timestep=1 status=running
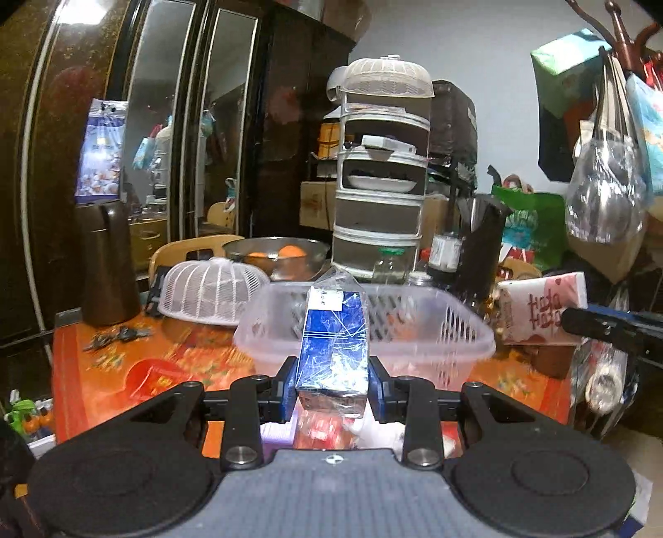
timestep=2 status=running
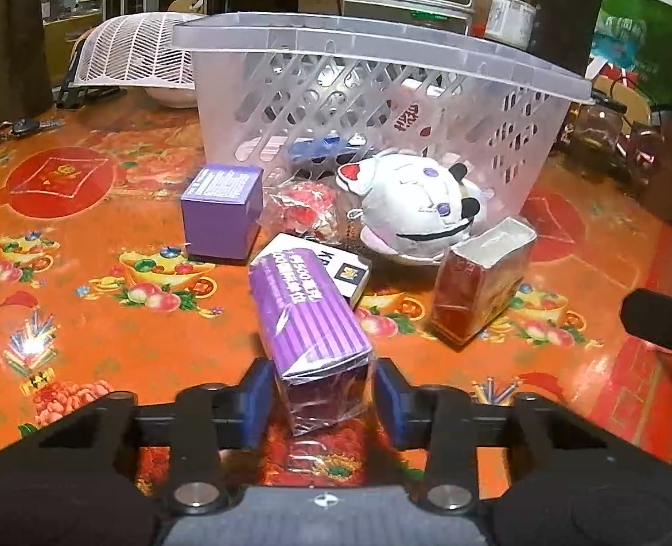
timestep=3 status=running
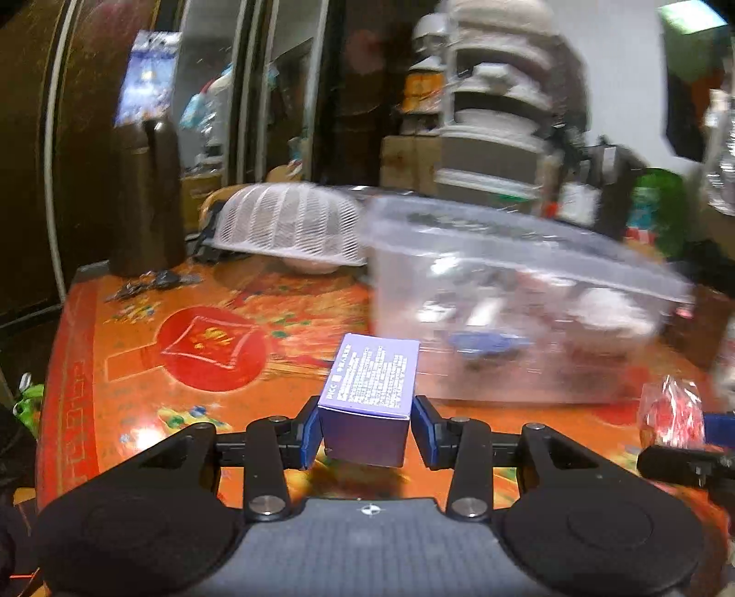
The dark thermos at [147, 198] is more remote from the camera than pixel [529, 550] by 37.9 centimeters.
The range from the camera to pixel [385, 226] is 18.8 centimeters.
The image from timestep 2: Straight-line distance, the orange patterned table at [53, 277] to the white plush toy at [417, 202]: 22.0 centimeters.
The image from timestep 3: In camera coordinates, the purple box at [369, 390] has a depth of 14.2 centimeters.
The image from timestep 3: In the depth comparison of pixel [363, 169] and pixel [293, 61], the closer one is pixel [363, 169].
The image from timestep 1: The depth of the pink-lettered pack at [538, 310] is 18.4 centimeters.
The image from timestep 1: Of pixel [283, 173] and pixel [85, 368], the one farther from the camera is pixel [283, 173].
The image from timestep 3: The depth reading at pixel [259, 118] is 94.7 centimeters.
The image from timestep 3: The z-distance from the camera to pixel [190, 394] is 23.6 centimeters.
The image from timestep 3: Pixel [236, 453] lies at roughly 9.5 centimeters from the camera.
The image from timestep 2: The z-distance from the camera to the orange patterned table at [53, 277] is 22.0 centimeters.
